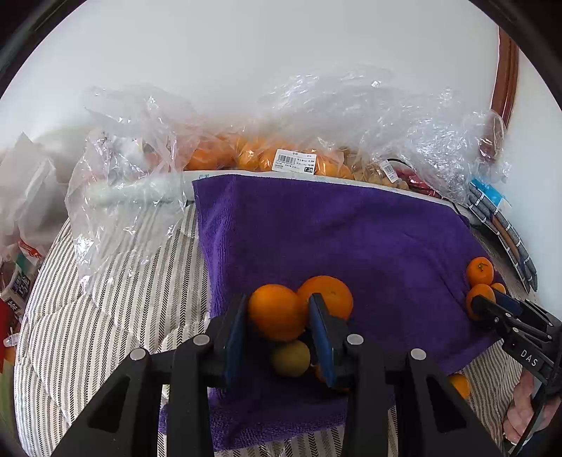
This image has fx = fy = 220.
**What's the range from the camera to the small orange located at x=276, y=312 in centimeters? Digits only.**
11.2

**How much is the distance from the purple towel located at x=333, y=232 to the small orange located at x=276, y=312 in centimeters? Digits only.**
12.6

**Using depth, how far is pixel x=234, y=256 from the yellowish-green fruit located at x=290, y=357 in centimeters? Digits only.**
7.5

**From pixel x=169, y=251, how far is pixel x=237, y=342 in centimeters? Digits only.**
12.9

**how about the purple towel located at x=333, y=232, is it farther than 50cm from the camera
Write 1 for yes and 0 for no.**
0

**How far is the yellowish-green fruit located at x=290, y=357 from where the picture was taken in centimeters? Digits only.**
10.9

